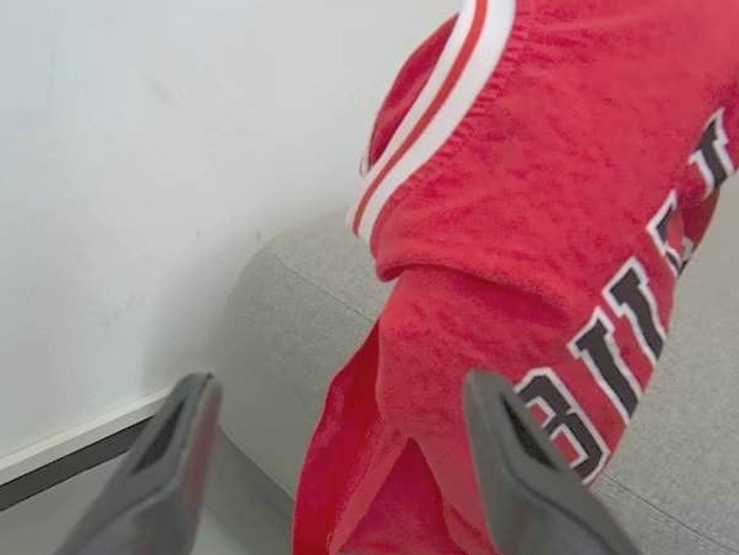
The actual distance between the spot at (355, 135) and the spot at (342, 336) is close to 15.1 inches.
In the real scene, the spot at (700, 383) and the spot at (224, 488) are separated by 21.0 inches, point to point.
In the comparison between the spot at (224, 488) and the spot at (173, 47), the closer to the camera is the spot at (173, 47).
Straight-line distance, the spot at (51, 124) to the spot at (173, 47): 5.4 inches.
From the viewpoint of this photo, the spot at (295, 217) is 31.7 inches away.
